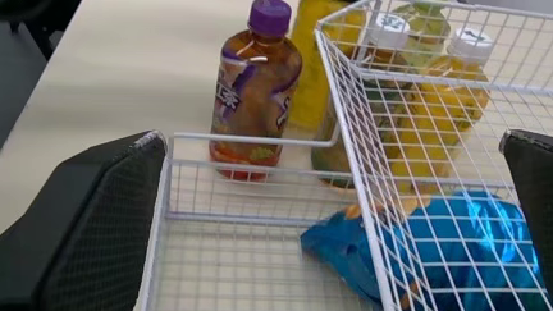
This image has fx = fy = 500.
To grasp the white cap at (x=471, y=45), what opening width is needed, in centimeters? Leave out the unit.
2.9

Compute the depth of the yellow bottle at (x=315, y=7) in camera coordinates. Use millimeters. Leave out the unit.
408

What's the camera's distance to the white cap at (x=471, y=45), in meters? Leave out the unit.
0.363

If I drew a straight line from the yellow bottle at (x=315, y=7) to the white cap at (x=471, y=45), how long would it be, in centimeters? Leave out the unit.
12.6

